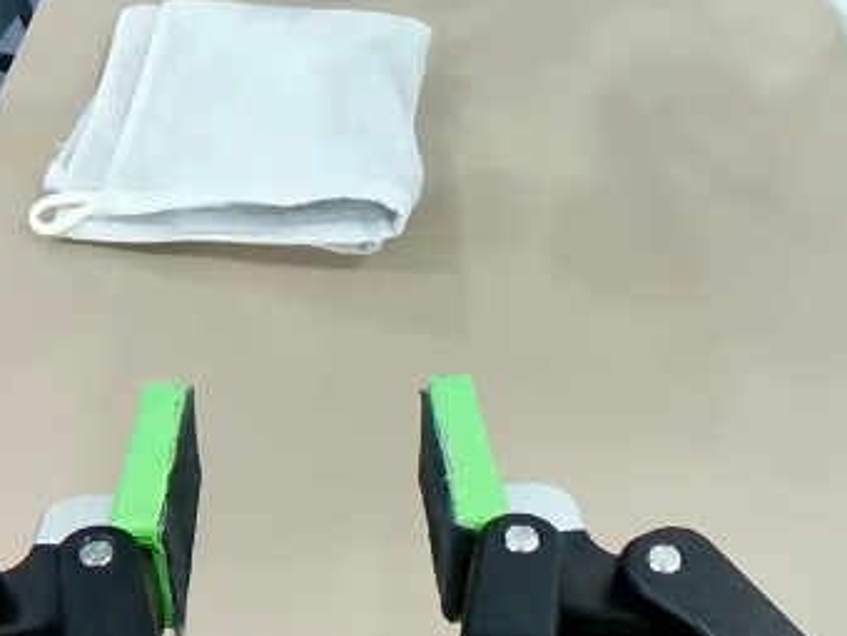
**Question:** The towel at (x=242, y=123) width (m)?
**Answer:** Looks like 0.194 metres.

